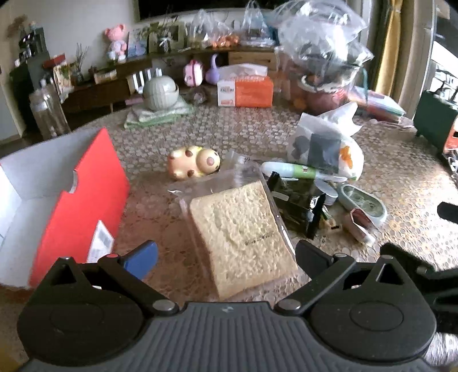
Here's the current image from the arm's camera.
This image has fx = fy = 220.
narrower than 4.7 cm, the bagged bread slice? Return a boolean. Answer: False
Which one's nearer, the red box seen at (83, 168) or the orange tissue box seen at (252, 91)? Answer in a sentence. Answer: Weighing the red box seen at (83, 168) against the orange tissue box seen at (252, 91) for camera distance, the nearer is the red box.
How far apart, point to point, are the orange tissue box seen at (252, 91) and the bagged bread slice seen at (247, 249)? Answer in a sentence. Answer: The 3D distance between the orange tissue box seen at (252, 91) and the bagged bread slice seen at (247, 249) comes to 39.5 cm.
